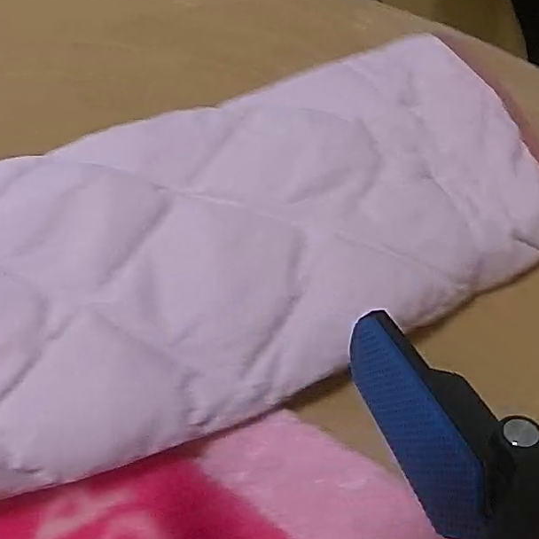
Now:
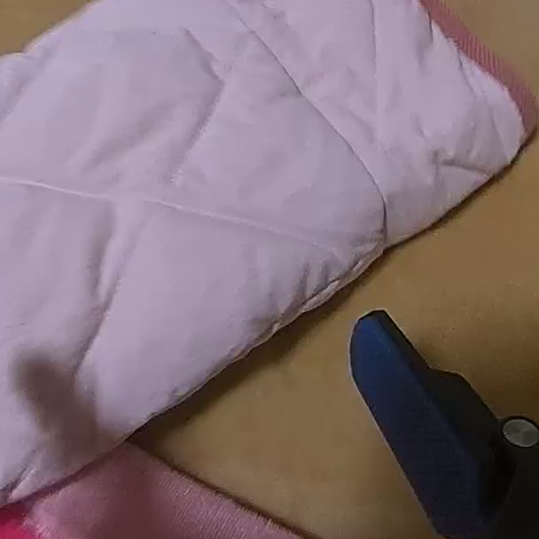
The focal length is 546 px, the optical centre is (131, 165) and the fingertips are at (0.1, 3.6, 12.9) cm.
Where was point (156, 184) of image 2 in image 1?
[337, 220]
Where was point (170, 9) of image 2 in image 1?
[347, 101]
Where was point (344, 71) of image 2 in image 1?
[462, 166]
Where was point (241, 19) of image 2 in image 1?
[397, 118]
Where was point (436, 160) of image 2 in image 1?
[515, 237]
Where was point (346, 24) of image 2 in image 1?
[466, 133]
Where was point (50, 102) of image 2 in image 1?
[256, 151]
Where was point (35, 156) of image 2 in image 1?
[245, 187]
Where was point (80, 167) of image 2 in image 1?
[282, 201]
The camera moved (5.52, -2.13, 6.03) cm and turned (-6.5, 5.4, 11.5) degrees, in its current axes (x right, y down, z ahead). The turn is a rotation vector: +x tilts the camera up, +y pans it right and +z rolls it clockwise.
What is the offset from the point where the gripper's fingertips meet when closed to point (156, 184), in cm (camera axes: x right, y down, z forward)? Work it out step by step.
Match in image 1: (337, 220)
Lens distortion: too large to triangulate
Depth ≈ 15.0 cm
Right of the camera = (x − centre x) × depth ÷ focal length = (156 − 131) × 15.0 ÷ 546 = 0.7 cm
Down from the camera = (y − centre y) × depth ÷ focal length = (184 − 165) × 15.0 ÷ 546 = 0.5 cm
From the fingertips = (right, down, depth) − fingertips = (0.7, 0.5, 15.0) − (0.1, 3.6, 12.9) = (0.6, -3.1, 2.1) cm
Would closing now pinch that exact spot? no
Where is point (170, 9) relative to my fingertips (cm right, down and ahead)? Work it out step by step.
Match in image 1: (347, 101)
Lens distortion: too large to triangulate
Depth ≈ 18.9 cm
Right of the camera ≈ 1.4 cm
Down from the camera ≈ -5.6 cm
From the fingertips = (right, down, depth) − fingertips = (1.4, -5.6, 18.9) − (0.1, 3.6, 12.9) = (1.3, -9.2, 6.0) cm
Would closing now pinch that exact spot? no
